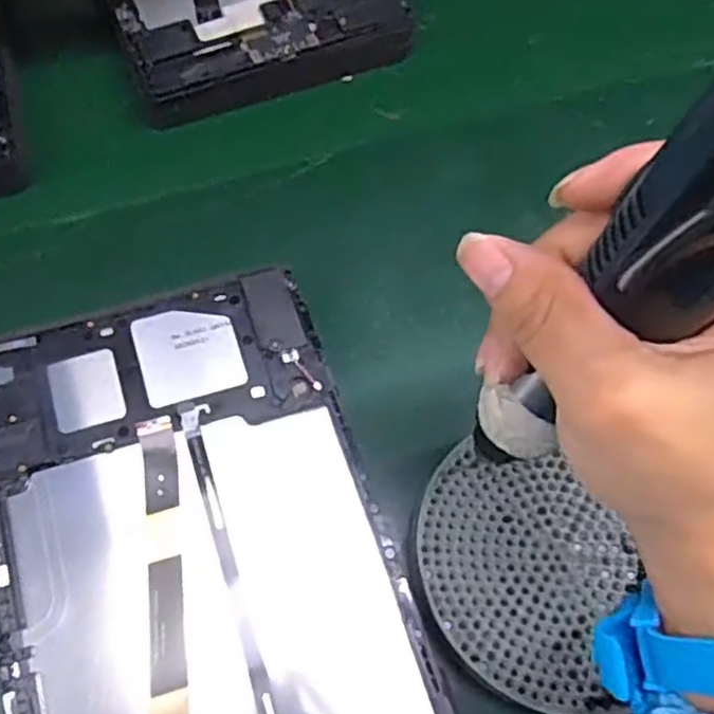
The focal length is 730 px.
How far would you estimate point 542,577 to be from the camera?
0.995 ft

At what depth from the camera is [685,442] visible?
196mm

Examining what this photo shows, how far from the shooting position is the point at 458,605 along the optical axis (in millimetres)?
294

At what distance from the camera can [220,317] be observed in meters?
0.307

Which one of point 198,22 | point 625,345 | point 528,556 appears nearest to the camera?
point 625,345

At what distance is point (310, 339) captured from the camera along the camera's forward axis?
0.308m

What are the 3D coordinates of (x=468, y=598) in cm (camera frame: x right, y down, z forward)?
(4.3, 9.5, 29.6)

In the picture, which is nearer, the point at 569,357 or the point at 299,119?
the point at 569,357

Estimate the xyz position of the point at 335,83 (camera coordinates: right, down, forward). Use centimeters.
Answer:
(-1.3, -14.9, 40.3)

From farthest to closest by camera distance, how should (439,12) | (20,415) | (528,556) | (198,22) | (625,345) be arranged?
(439,12), (198,22), (528,556), (20,415), (625,345)

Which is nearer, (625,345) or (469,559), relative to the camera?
(625,345)

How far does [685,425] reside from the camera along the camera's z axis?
0.638ft

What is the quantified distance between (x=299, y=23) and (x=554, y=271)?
25.2 centimetres

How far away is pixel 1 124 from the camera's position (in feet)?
1.112

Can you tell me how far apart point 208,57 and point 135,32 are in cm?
4.2

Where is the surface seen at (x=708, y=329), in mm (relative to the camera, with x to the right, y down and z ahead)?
(85, -7, 194)

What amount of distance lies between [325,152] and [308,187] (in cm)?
2.5

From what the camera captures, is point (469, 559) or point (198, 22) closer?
point (469, 559)

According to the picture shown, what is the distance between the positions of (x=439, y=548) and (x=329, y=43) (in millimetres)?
257

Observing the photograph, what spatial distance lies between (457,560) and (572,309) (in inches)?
5.61

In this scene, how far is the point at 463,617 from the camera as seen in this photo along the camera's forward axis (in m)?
0.293

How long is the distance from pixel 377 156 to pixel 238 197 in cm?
7.4

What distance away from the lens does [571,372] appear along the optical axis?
7.64 inches
